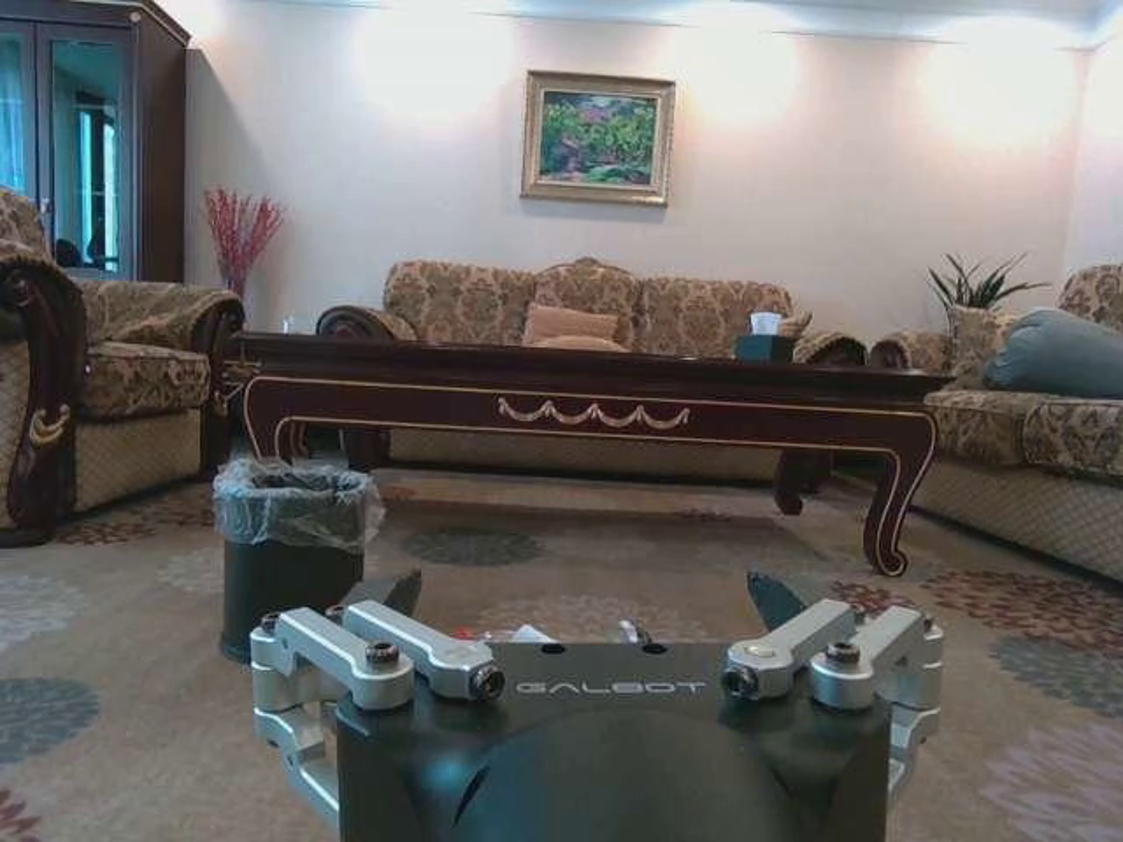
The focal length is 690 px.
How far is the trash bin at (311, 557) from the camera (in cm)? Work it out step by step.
Actual size ≈ 20.1 cm
Edge pixels: (225, 561), (362, 556)
Apparent size = √((362 - 225)² + (561 - 556)²) = 137 px
Depth = focal length · actual size / apparent size = 690 · 20.1 / 137 = 101.2 cm
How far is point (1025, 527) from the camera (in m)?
1.900
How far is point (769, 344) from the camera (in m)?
1.945
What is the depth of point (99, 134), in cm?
331.1
